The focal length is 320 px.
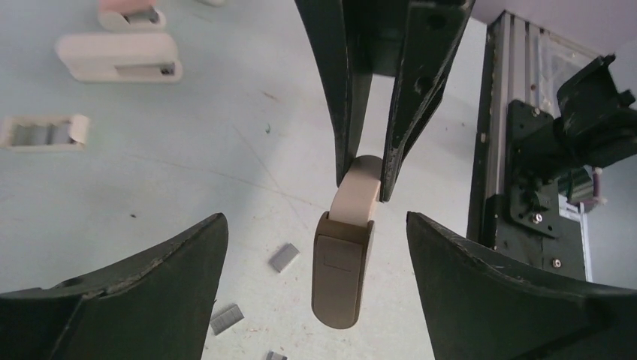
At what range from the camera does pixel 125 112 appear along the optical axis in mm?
328

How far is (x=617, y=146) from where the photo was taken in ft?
1.029

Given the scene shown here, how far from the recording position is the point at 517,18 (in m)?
0.572

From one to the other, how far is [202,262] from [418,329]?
26.1 cm

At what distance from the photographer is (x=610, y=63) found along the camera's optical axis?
1.007 feet

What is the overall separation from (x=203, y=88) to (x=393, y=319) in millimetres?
314

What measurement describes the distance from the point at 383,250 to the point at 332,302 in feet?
0.550

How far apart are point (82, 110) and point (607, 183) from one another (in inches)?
25.85

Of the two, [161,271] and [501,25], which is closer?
[161,271]

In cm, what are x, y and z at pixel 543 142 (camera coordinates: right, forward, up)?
(26.6, 38.1, 4.6)

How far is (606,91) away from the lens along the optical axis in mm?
305

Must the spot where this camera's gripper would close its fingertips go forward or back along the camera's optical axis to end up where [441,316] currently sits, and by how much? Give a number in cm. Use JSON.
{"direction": "back", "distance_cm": 4.2}

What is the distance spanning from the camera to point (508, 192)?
1.288ft

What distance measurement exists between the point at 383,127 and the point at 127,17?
0.318 metres

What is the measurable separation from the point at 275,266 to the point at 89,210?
0.562ft

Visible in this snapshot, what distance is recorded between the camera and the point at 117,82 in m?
0.340

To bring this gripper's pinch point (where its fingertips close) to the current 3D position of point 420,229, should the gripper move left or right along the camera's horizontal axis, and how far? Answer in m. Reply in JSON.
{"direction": "right", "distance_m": 0.041}

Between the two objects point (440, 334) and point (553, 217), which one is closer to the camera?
point (440, 334)

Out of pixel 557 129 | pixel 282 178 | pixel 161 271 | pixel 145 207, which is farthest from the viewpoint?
pixel 557 129

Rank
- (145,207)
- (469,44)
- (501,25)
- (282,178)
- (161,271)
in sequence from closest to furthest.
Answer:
1. (161,271)
2. (145,207)
3. (282,178)
4. (469,44)
5. (501,25)

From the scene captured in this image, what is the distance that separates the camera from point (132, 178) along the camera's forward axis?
303 mm

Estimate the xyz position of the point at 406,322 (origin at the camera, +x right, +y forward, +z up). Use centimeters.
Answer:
(8.2, 30.7, -13.6)

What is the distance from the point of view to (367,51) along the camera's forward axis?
0.599 feet

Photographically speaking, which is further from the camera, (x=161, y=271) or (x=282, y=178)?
(x=282, y=178)

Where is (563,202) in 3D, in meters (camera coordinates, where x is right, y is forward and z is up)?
(0.314, 0.412, -0.027)

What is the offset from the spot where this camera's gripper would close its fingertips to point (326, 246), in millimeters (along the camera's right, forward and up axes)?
(5, 13, -15)

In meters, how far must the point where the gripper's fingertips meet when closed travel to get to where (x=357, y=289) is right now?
0.047
